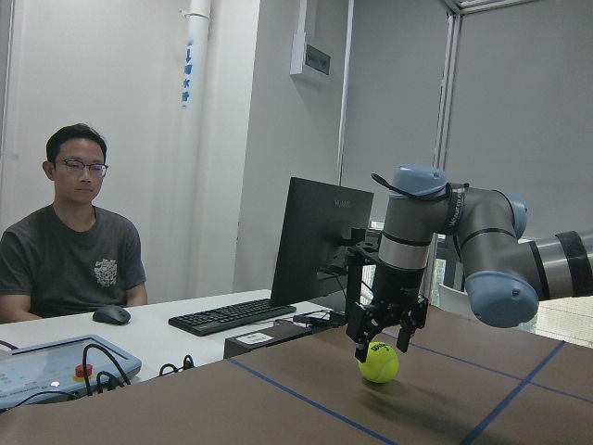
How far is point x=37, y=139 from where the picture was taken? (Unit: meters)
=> 2.17 m
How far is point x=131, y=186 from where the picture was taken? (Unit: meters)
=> 2.54 m
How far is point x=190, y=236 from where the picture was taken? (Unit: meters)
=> 2.65 m
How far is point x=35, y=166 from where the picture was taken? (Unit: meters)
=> 2.17 m
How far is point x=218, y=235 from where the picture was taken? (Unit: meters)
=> 2.50 m
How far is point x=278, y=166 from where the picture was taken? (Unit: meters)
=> 2.59 m
